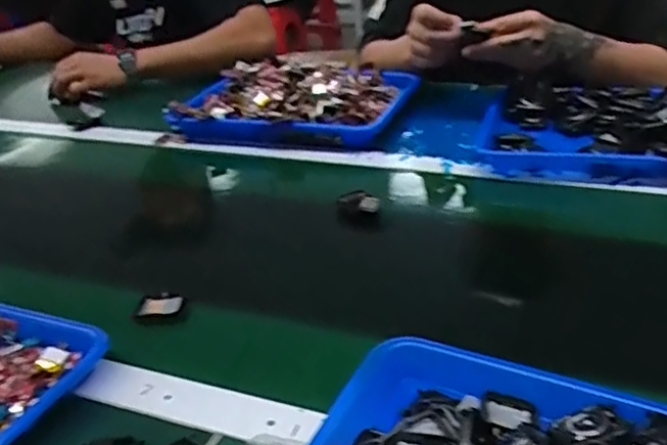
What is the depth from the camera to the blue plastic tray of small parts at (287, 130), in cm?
92.2
